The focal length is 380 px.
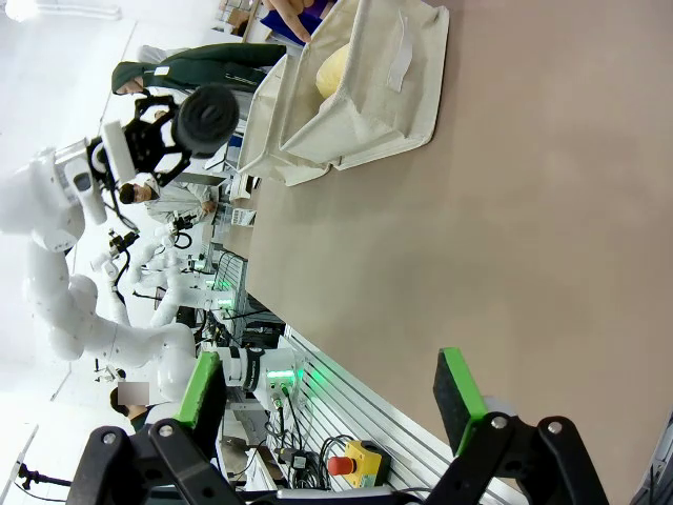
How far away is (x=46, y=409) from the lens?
323.6 centimetres

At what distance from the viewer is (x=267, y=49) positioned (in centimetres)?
178.1

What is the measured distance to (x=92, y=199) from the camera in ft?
1.318

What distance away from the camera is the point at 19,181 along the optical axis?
37.0 cm

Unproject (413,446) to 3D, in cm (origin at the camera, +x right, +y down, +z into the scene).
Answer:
(13.1, 32.0, 58.8)

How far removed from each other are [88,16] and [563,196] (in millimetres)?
6288

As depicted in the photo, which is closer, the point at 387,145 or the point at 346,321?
the point at 387,145

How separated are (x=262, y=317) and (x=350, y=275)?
179.7 cm

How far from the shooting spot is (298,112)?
2.104 ft

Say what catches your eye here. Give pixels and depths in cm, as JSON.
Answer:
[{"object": "grey towel", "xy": [207, 118], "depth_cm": 41.7}]

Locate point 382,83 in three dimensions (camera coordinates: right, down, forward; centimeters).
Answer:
(5.2, -20.5, 40.7)

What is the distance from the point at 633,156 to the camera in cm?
21.3

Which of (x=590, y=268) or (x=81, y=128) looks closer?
(x=590, y=268)

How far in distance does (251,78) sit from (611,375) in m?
2.036

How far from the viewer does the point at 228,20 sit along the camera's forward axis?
3.793 m

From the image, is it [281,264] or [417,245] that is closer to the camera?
[417,245]

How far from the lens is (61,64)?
3.712 meters

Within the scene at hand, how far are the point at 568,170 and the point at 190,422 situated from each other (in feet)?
1.029
